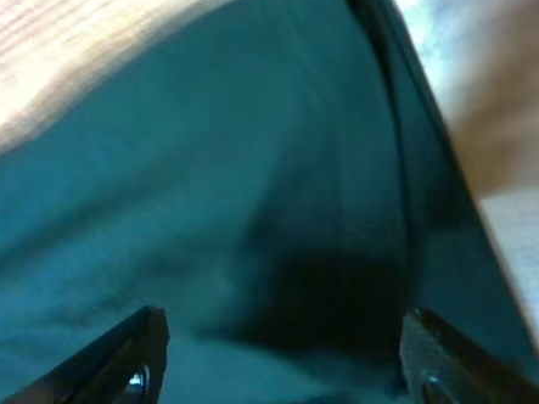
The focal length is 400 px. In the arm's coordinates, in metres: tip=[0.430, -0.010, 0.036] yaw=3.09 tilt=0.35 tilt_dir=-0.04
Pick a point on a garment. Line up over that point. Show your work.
Garment: at (236, 195)
Going straight down, the gripper lands at: (326, 241)
Gap right in the image ≈ -0.033 m
Gap up in the image ≈ 0.010 m
Image right, in the arm's axes = (cos(yaw), sin(yaw)) = (cos(3.09), sin(3.09)) = (-0.999, 0.052)
Image up, in the arm's axes = (-sin(yaw), cos(yaw)) = (-0.052, -0.999)
Move = gap right · image right + gap up · image up = -0.033 · (-0.999, 0.052) + 0.010 · (-0.052, -0.999) = (0.032, -0.012) m
New position = tip + move = (0.430, -0.010) + (0.032, -0.012) = (0.462, -0.022) m
Length of the move = √(0.032² + (-0.012)²) = 0.034 m
Lined up to begin with (within 0.02 m)? 0.034 ≥ 0.02, so no
